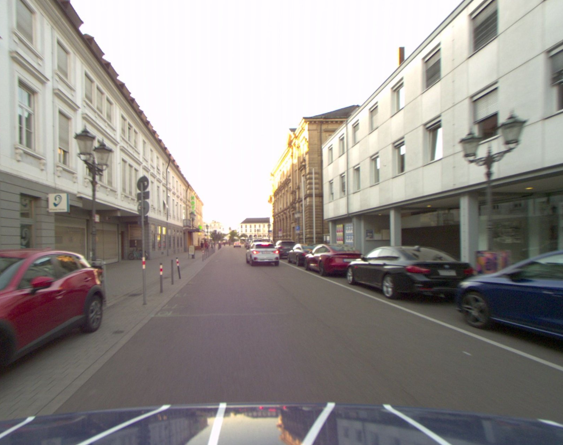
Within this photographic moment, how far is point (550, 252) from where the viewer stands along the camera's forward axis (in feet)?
63.4

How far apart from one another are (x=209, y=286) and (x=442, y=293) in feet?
23.9

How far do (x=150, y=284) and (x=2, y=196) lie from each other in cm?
603

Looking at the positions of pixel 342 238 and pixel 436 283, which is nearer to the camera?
pixel 436 283

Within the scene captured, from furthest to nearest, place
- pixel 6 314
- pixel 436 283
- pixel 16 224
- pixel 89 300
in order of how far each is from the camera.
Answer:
pixel 16 224 → pixel 436 283 → pixel 89 300 → pixel 6 314

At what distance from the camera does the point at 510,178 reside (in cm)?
1339

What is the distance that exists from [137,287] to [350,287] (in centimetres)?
783

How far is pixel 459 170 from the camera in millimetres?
15916

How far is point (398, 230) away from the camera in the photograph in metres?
22.1

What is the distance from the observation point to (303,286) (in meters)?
11.8

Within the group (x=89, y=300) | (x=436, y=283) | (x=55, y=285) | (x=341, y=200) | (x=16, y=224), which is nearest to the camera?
(x=55, y=285)

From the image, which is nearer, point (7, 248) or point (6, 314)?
point (6, 314)

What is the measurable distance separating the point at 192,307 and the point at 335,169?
86.6 feet

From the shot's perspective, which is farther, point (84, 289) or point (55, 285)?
point (84, 289)

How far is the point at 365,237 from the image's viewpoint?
27.9 meters

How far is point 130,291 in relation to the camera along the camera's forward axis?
408 inches

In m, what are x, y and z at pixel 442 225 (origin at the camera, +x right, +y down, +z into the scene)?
(9.83, 0.28, 22.75)

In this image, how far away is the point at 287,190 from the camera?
200 ft

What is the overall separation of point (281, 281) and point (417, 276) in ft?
19.2

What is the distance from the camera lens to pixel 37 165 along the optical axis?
10.4 m

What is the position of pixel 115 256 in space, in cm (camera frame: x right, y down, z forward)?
(-1321, 266, 2317)

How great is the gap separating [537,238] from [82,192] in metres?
20.8

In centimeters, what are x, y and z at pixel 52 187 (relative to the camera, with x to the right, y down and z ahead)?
(-904, -144, 1124)
